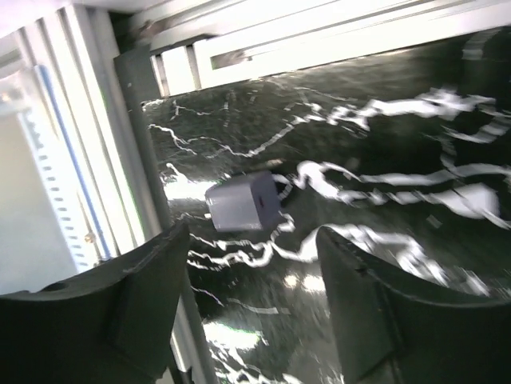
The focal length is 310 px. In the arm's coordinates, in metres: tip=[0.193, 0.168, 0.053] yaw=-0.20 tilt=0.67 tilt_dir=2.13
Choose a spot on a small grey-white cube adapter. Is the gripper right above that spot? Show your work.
Small grey-white cube adapter: at (244, 202)
Where the gripper would land: (293, 199)
Gap right in the picture: about -0.017 m
Gap up in the picture: about 0.006 m
Picture right, in the arm's axes = (cos(yaw), sin(yaw)) = (cos(-0.20), sin(-0.20)) = (0.980, -0.199)
Picture up, in the arm's axes = (-sin(yaw), cos(yaw)) = (0.199, 0.980)
Move = gap right * picture right + gap up * picture up = -0.017 * (0.980, -0.199) + 0.006 * (0.199, 0.980) = (-0.015, 0.009) m
Target = tip + move = (0.193, 0.168) + (-0.015, 0.009) = (0.178, 0.177) m
Length of the move = sqrt((-0.015)^2 + 0.009^2) = 0.017 m
Lined up (within 0.02 m)? 0.017 < 0.02, so yes
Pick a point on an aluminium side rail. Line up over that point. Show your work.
Aluminium side rail: at (137, 161)
Where the gripper would land: (293, 199)
Gap right in the picture: about -0.137 m
Gap up in the picture: about 0.002 m
Picture right, in the arm's axes = (cos(yaw), sin(yaw)) = (cos(-0.20), sin(-0.20)) = (0.980, -0.199)
Picture up, in the arm's axes = (-sin(yaw), cos(yaw)) = (0.199, 0.980)
Move = gap right * picture right + gap up * picture up = -0.137 * (0.980, -0.199) + 0.002 * (0.199, 0.980) = (-0.134, 0.029) m
Target = tip + move = (0.193, 0.168) + (-0.134, 0.029) = (0.059, 0.197) m
Length of the move = sqrt((-0.134)^2 + 0.029^2) = 0.137 m
Lined up before the move (within 0.02 m)? 0.137 >= 0.02, so no
